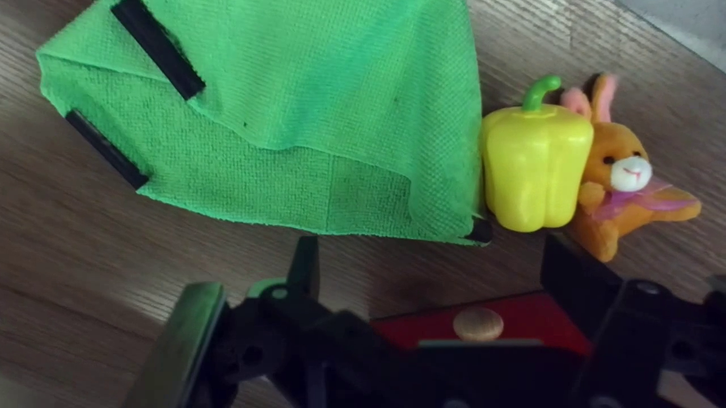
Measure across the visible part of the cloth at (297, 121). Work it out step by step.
True size ≈ 19.4 cm
Opposite edges: (89, 121), (480, 121)
Size in pixels = 480 - 89 = 391 px
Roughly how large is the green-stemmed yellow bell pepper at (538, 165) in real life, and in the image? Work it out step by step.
True size ≈ 6.6 cm
Opposite edges: (533, 84), (543, 227)
Size in pixels = √((543 - 533)² + (227 - 84)²) = 143 px
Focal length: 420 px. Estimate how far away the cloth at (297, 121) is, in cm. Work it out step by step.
Distance from the camera = focal length × true size / size in pixels = 420 × 19.4 / 391 = 20.8 cm
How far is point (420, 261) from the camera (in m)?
0.25
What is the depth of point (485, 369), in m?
0.09
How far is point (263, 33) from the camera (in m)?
0.19
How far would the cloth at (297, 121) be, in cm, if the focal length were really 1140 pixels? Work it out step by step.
Distance from the camera = focal length × true size / size in pixels = 1140 × 19.4 / 391 = 56.6 cm
